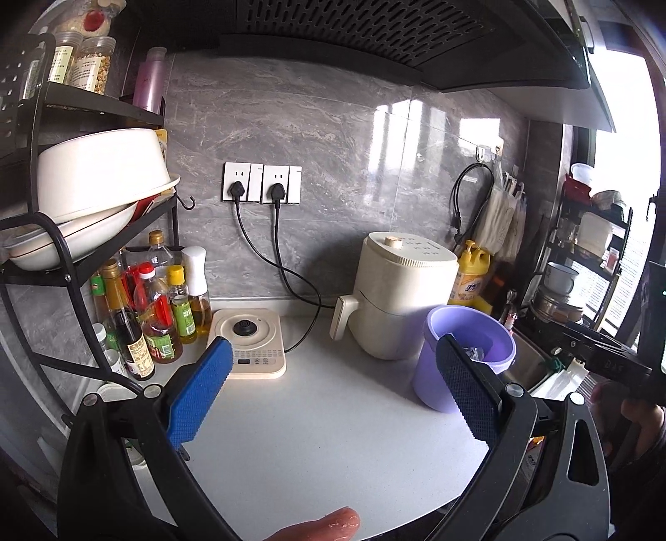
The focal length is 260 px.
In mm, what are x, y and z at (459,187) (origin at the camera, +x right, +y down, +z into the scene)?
(396, -248, 703)

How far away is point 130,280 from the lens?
404 mm

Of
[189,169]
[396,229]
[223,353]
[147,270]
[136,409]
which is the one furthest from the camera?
[396,229]

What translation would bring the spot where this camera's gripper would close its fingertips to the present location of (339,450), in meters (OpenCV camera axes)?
(0.013, 0.268, 0.215)

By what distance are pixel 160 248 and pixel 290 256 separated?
1.048 ft

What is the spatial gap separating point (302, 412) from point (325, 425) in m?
0.049

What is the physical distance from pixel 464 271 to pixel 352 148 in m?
0.520

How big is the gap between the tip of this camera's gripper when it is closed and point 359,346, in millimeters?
509

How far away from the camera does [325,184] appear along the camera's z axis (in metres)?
0.587

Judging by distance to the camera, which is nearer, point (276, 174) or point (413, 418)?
point (413, 418)

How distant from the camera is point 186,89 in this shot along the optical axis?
1.277 ft

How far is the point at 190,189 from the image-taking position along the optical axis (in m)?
0.491

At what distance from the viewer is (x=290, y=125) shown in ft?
1.652

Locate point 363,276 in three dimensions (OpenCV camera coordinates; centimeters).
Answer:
(7.0, 2.1, 57.5)

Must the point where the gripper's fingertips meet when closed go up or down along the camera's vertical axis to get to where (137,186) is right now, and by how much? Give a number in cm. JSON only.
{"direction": "up", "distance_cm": 11.3}

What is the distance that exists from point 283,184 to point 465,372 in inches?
21.34

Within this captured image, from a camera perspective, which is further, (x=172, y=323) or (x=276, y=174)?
(x=276, y=174)

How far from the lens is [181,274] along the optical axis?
463mm

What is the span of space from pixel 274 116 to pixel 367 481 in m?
0.713

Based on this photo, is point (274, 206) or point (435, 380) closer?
point (435, 380)

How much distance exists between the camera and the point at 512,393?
63mm

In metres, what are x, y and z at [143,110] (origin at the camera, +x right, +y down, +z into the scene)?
(-0.315, -0.261, 0.278)

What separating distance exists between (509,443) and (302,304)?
2.165 feet

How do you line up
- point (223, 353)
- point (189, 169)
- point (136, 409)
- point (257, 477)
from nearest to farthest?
point (136, 409) < point (223, 353) < point (257, 477) < point (189, 169)

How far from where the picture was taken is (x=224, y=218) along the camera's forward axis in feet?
1.792

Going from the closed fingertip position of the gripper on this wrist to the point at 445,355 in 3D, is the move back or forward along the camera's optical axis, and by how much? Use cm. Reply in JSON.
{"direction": "back", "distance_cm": 2.9}

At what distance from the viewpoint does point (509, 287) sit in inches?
31.63
